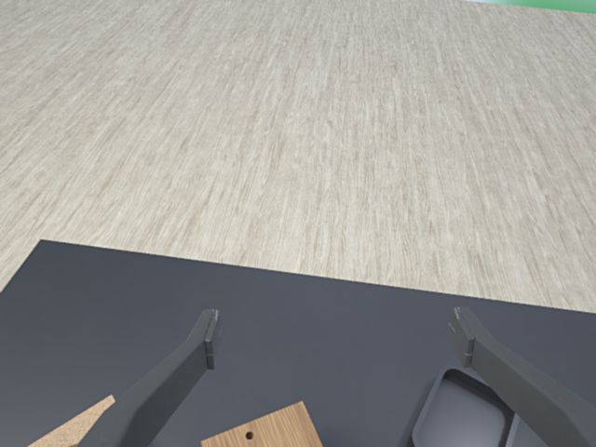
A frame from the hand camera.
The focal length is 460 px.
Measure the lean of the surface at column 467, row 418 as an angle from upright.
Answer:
90°.
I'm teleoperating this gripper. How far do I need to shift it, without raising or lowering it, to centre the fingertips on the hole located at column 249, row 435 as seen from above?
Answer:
6.6cm.
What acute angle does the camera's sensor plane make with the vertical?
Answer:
43°.
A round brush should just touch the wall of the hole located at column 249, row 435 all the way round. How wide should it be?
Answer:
0.7cm.
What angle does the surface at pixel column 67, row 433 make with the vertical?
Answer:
90°.
